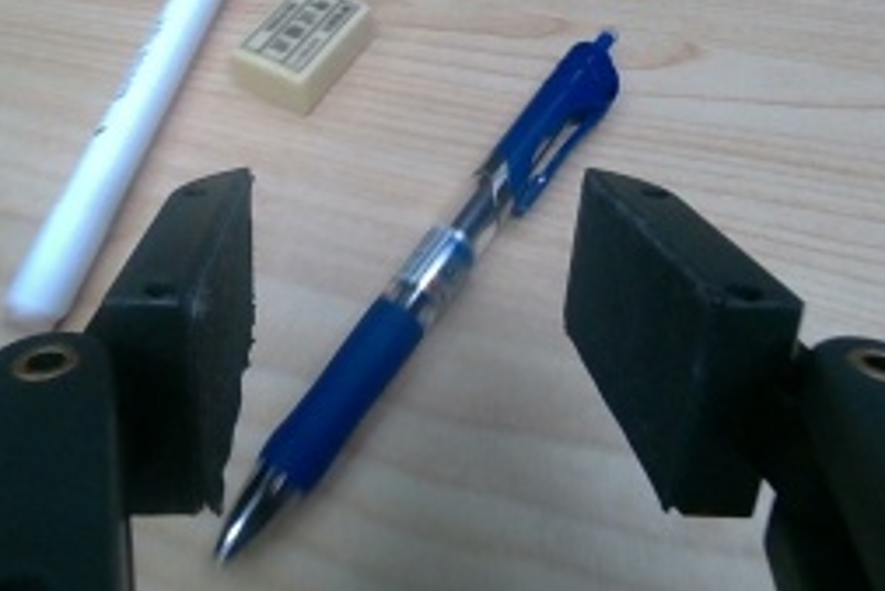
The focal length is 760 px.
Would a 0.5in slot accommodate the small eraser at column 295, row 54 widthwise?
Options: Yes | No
No
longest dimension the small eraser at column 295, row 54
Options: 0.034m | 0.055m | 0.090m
0.034m
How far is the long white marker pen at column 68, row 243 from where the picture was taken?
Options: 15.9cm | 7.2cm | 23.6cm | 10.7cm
15.9cm
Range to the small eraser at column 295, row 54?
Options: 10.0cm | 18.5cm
18.5cm
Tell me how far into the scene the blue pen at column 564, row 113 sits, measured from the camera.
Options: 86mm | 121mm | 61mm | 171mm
171mm
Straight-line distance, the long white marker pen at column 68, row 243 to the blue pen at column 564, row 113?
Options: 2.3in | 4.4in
4.4in
